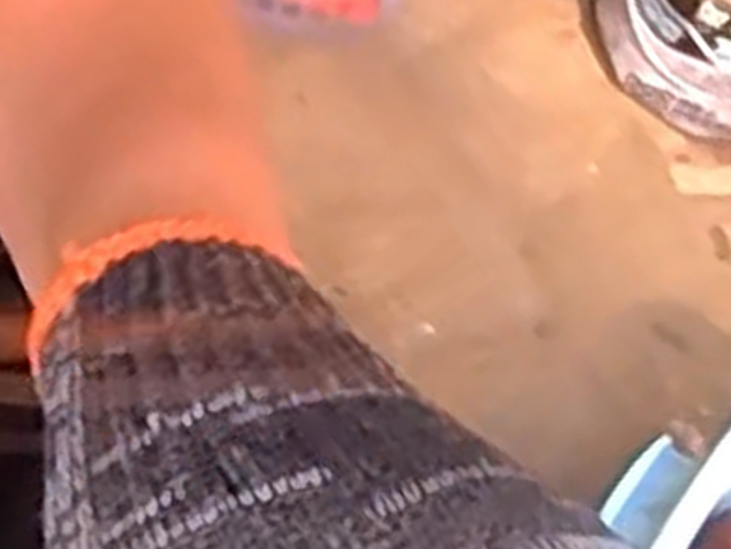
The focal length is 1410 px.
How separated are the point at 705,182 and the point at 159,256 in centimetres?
84.4

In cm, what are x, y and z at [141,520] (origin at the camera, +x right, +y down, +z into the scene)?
(-2.8, 3.1, 17.5)

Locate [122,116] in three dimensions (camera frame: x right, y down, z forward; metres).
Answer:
(-0.045, -0.029, 0.256)

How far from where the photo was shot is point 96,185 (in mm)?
231

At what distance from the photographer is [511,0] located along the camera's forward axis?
105.3 centimetres

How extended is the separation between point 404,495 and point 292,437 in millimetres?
17

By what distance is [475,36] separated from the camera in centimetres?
105.8

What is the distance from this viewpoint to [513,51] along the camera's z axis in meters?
1.052

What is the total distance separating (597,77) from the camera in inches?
40.86

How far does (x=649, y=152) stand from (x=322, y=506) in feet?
2.899

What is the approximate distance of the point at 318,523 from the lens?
0.167 m

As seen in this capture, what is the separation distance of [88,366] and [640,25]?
800 mm

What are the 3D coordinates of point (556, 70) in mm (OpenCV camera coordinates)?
(137, -149, 1043)

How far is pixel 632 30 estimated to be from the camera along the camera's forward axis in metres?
0.955

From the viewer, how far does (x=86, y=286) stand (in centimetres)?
20.6

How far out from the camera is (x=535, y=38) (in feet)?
3.435
